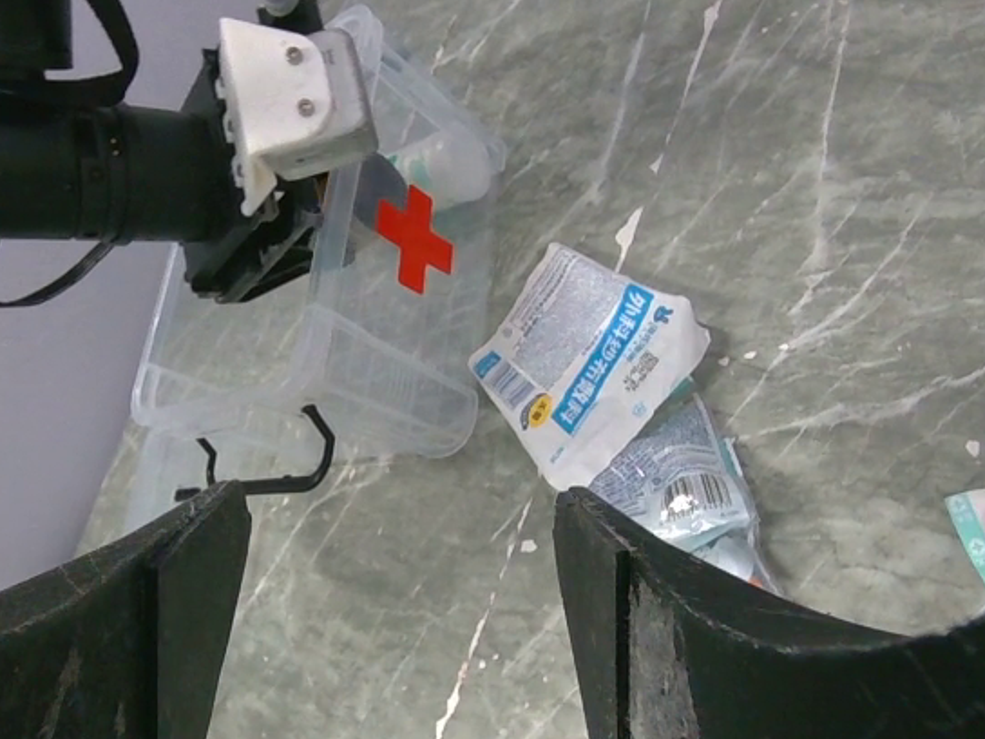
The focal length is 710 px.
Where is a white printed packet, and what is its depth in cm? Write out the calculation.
Position in the image: (589, 352)
Edges: (525, 446), (638, 284)
Apparent size = √((638 - 525)² + (446 - 284)²) = 198 px
Actual size ≈ 8.9 cm
Distance = focal length · actual size / apparent size = 710 · 8.9 / 198 = 31.9 cm
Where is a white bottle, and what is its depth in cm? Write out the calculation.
Position in the image: (448, 163)
Edges: (427, 136), (461, 204)
Apparent size = √((461 - 427)² + (204 - 136)²) = 76 px
Actual size ≈ 4.3 cm
Distance = focal length · actual size / apparent size = 710 · 4.3 / 76 = 40.2 cm
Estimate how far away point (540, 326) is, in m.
0.35
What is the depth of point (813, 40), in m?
0.32
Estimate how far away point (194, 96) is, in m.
0.31
